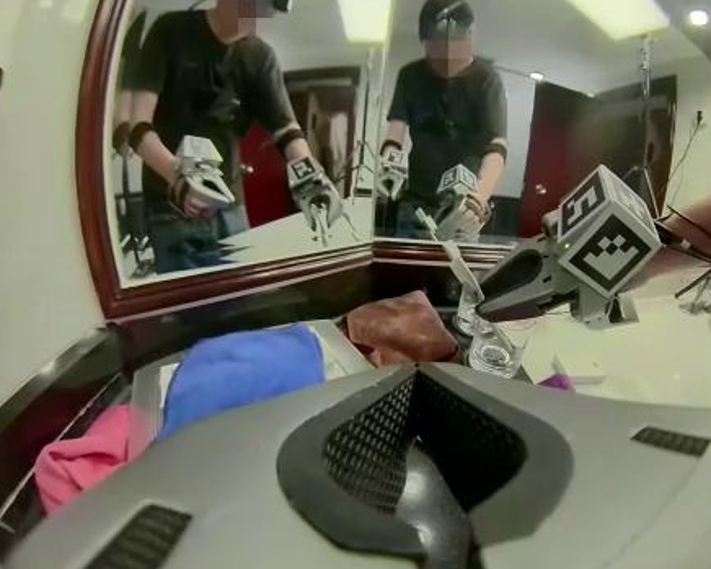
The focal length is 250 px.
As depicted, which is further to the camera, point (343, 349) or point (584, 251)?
point (343, 349)

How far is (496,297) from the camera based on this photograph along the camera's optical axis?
9.50 inches

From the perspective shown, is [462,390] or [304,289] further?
[304,289]

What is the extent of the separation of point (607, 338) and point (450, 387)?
501mm

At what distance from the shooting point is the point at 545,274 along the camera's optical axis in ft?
0.636

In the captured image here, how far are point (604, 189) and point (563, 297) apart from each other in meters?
0.109

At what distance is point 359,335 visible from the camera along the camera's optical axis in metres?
0.378

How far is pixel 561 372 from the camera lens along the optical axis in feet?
0.897

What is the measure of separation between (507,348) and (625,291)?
184 mm

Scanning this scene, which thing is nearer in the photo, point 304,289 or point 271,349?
point 271,349

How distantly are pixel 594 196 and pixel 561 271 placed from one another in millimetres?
75

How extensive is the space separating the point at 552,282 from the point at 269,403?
9.18 inches

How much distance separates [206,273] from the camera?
298mm

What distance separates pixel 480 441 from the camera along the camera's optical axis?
68 mm

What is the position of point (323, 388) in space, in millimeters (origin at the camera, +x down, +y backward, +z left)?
(40, -95, 13)

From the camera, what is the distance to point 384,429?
3.40 inches

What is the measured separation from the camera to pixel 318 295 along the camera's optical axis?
403 millimetres

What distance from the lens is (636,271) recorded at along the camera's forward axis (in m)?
0.117

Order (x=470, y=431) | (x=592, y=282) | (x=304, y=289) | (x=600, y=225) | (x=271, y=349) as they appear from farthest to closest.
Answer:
1. (x=304, y=289)
2. (x=271, y=349)
3. (x=592, y=282)
4. (x=600, y=225)
5. (x=470, y=431)

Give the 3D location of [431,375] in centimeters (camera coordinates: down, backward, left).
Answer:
(3.8, -9.7, -3.0)

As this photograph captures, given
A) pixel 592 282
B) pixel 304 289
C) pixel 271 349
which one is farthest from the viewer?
pixel 304 289

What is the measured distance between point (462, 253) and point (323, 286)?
0.811 ft

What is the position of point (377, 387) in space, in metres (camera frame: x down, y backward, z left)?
(0.039, -0.093, -0.007)
